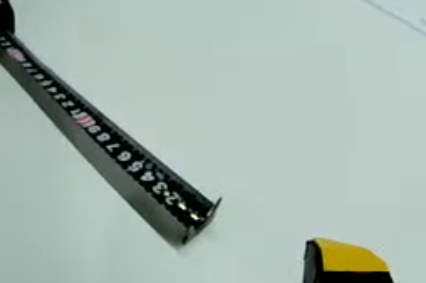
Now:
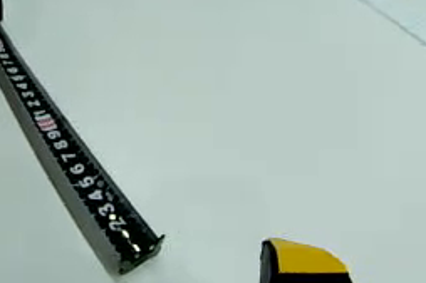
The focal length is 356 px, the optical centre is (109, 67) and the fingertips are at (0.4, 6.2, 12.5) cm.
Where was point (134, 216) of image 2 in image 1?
[187, 189]
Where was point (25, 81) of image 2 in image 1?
[54, 85]
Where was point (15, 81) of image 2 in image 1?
[45, 85]
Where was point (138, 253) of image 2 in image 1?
[198, 221]
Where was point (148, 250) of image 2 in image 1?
[206, 216]
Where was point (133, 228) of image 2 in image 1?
[189, 200]
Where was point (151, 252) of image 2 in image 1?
[209, 217]
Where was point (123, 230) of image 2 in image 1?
[179, 203]
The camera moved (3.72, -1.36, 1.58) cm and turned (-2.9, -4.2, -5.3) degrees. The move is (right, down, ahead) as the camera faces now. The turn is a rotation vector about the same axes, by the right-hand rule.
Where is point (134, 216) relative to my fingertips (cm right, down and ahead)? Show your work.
In image 1: (187, 189)
Lens distortion: large, but it mostly cancels out here
Without the rotation = (187, 189) rotated by (2.9, 4.2, 5.3) degrees = (202, 179)
Shift in x = 202 - 134 = 68 px
Pixels from centre = 202 - 109 = 93 px
Depth = (focal length * move right - pixels from centre * move ahead) / shift = (356 * 3.72 - 93 * 1.58) / 68 = (1324.32 - 146.94) / 68 = 1177.38 / 68 = 17.3 cm
Right of the camera ≈ 1.3 cm
Down from the camera ≈ 7.7 cm
Offset = (right, down, depth) - fingertips = (1.3, 7.7, 17.3) - (0.4, 6.2, 12.5) = (0.9, 1.5, 4.8) cm
Would the fingertips close on that exact spot? no
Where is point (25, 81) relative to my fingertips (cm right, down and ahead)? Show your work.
In image 1: (54, 85)
Lens distortion: small
Without the rotation = (54, 85) rotated by (2.9, 4.2, 5.3) degrees = (80, 63)
Shift in x = 80 - 25 = 55 px
Pixels from centre = 80 - 109 = -29 px
Depth = (focal length * move right - pixels from centre * move ahead) / shift = (356 * 3.72 - (-29) * 1.58) / 55 = (1324.32 - (-45.82)) / 55 = 1370.14 / 55 = 24.9 cm
Right of the camera = (x - centre x) * depth / focal length = (25 - 109) * 24.9 / 356 = -5.9 cm
Down from the camera = (y - centre y) * depth / focal length = (81 - 67) * 24.9 / 356 = 1.0 cm
Offset = (right, down, depth) - fingertips = (-5.9, 1.0, 24.9) - (0.4, 6.2, 12.5) = (-6.3, -5.2, 12.4) cm
Would the fingertips close on that exact spot? no
